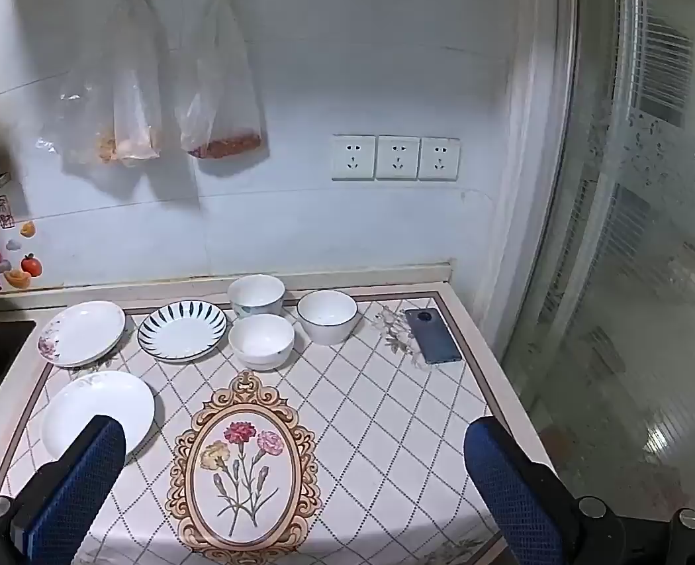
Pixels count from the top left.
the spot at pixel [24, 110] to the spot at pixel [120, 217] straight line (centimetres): 31.9
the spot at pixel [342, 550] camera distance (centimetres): 46.2
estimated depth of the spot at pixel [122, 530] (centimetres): 40.6
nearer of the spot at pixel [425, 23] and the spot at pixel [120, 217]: spot at pixel [425, 23]
